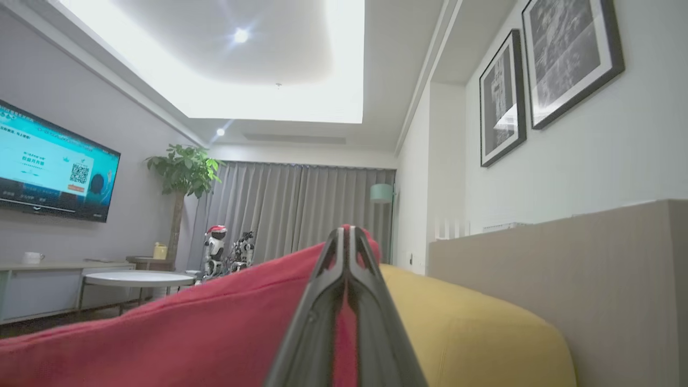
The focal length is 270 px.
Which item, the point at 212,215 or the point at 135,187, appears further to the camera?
the point at 212,215

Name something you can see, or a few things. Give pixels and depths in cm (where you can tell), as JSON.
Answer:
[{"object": "small robot toy", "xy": [215, 250], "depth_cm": 360.2}, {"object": "plant", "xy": [183, 172], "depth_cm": 322.8}, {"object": "wall screen", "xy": [54, 167], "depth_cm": 202.1}, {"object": "red cloth", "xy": [215, 322]}, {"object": "round white table", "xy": [140, 279], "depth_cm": 194.9}]

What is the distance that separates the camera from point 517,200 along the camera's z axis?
1.252 metres

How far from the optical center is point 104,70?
8.016 ft

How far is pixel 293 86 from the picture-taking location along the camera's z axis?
276.0 cm

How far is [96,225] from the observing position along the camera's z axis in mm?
2433

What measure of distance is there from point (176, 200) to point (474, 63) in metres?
3.511

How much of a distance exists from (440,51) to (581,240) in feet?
5.696

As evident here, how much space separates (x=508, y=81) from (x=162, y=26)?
2.619m

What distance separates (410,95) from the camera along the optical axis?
264.7 cm

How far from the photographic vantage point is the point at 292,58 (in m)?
2.369

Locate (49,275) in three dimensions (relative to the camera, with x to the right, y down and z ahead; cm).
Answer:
(-212.6, 43.6, 181.0)

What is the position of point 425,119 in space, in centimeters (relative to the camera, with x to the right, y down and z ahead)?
(67.1, -78.7, 217.5)

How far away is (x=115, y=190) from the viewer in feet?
8.638

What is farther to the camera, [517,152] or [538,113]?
[517,152]

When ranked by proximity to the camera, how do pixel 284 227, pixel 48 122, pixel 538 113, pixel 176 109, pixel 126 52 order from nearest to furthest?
pixel 538 113 < pixel 48 122 < pixel 126 52 < pixel 176 109 < pixel 284 227

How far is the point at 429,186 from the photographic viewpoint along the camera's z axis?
1.955 metres

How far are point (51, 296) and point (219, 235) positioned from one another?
1944mm
